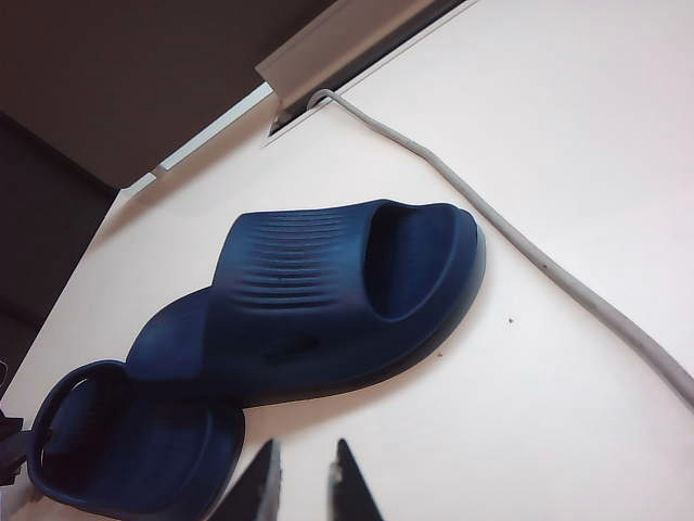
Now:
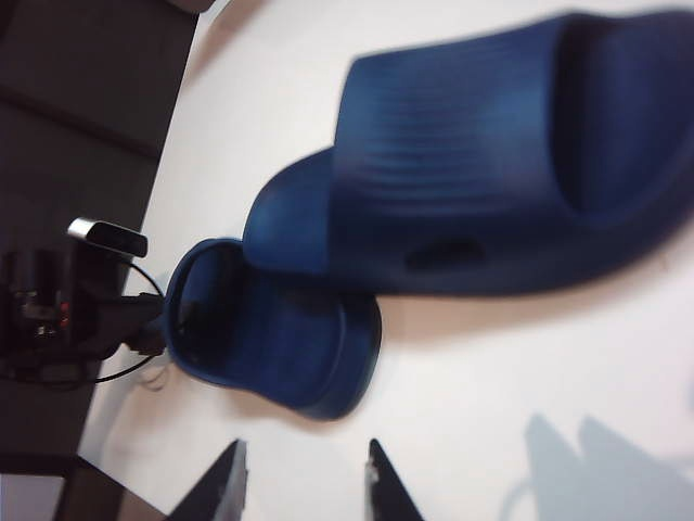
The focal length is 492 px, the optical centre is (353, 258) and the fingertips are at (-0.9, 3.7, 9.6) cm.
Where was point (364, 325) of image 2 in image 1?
[229, 430]
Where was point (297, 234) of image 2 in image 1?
[176, 351]
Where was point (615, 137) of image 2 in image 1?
[408, 273]
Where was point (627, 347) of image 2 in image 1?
[418, 416]
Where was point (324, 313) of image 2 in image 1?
[193, 425]
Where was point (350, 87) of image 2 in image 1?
[234, 230]
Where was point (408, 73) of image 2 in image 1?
[277, 224]
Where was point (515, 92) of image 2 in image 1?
[345, 239]
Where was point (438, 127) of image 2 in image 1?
[294, 257]
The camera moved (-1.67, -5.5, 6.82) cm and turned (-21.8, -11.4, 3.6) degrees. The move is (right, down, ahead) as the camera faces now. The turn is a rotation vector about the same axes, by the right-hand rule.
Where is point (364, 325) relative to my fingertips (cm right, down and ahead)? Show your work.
Match in image 1: (229, 430)
Lens distortion: small
Without the rotation = (229, 430) rotated by (21.8, 11.4, -3.6) degrees = (339, 238)
Shift in y = 238 − 325 = -87 px
Pixels from centre = 238 − 258 = -20 px
Depth = (focal length × move down − pixels from centre × move ahead) ÷ shift = (492 × (-5.5) − (-20) × 6.82) ÷ (-87) = (-2706 − (-136.4)) ÷ (-87) = -2569.6 ÷ (-87) = 29.5 cm
Right of the camera = (x − centre x) × depth ÷ focal length = (364 − 353) × 29.5 ÷ 492 = 0.7 cm
Down from the camera = (y − centre y) × depth ÷ focal length = (325 − 258) × 29.5 ÷ 492 = 4.0 cm
Offset = (right, down, depth) − fingertips = (0.7, 4.0, 29.5) − (-0.9, 3.7, 9.6) = (1.6, 0.3, 19.9) cm
Between the fingers? no
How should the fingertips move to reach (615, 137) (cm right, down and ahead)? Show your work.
Match in image 1: (408, 273)
Lens distortion: small
Without the rotation = (408, 273) rotated by (21.8, 11.4, -3.6) degrees = (514, 67)
Shift in x = 514 − 615 = -101 px
Pixels from centre = 514 − 353 = 161 px
Depth = (focal length × move right − pixels from centre × move ahead) ÷ shift = (492 × (-1.67) − 161 × 6.82) ÷ (-101) = (-821.64 − 1098.02) ÷ (-101) = -1919.66 ÷ (-101) = 19.0 cm
Right of the camera = (x − centre x) × depth ÷ focal length = (615 − 353) × 19.0 ÷ 492 = 10.1 cm
Down from the camera = (y − centre y) × depth ÷ focal length = (137 − 258) × 19.0 ÷ 492 = -4.7 cm
Offset = (right, down, depth) − fingertips = (10.1, -4.7, 19.0) − (-0.9, 3.7, 9.6) = (11.0, -8.4, 9.4) cm
Between the fingers? no
